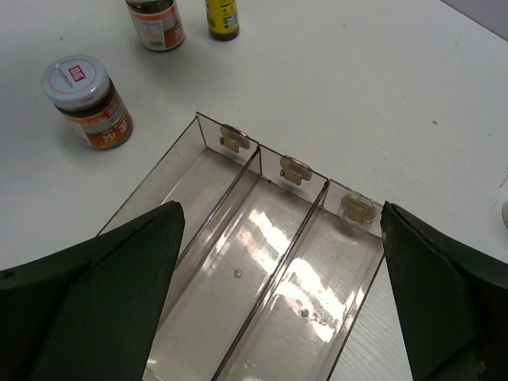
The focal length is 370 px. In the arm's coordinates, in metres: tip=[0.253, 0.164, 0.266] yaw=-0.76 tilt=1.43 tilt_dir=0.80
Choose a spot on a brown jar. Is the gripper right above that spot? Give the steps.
Brown jar: at (78, 84)
Going straight down, the gripper lands at: (272, 319)
Offset right in the picture ≈ -0.203 m
Offset up in the picture ≈ 0.199 m
Picture right, in the arm's axes = (cos(yaw), sin(yaw)) = (cos(-0.76), sin(-0.76)) = (0.725, -0.689)
Picture up, in the arm's axes = (-sin(yaw), cos(yaw)) = (0.689, 0.725)
Move = offset right · picture right + offset up · picture up = -0.203 · (0.725, -0.689) + 0.199 · (0.689, 0.725) = (-0.010, 0.284) m
New position = tip + move = (0.253, 0.164) + (-0.010, 0.284) = (0.243, 0.448) m
Distance to move = √((-0.010)² + 0.284²) = 0.284 m
Lined up (within 0.02 m)? 0.284 ≥ 0.02, so no
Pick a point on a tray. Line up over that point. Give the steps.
Tray: at (281, 255)
Going straight down, the gripper lands at: (272, 319)
Offset right in the picture ≈ 0.007 m
Offset up in the picture ≈ 0.064 m
Picture right, in the arm's axes = (cos(yaw), sin(yaw)) = (cos(-0.76), sin(-0.76)) = (0.725, -0.689)
Picture up, in the arm's axes = (-sin(yaw), cos(yaw)) = (0.689, 0.725)
Move = offset right · picture right + offset up · picture up = 0.007 · (0.725, -0.689) + 0.064 · (0.689, 0.725) = (0.049, 0.042) m
New position = tip + move = (0.253, 0.164) + (0.049, 0.042) = (0.302, 0.206) m
Distance to move = √(0.049² + 0.042²) = 0.065 m
Already lined up (within 0.02 m)? 0.065 ≥ 0.02, so no
